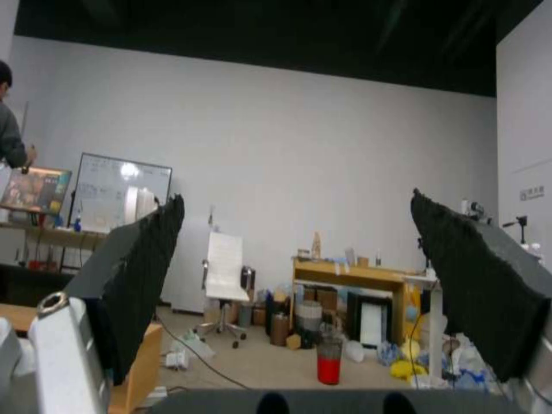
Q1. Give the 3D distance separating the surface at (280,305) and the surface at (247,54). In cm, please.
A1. Close to 318.9 centimetres.

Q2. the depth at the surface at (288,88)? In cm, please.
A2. The surface at (288,88) sits about 470.0 centimetres away.

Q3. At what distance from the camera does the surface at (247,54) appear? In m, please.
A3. Maybe 4.729 metres.

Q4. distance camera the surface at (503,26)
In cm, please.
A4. That's 371.8 centimetres.

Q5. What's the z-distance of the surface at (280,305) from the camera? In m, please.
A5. 3.404 metres, roughly.

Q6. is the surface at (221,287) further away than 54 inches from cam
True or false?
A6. true

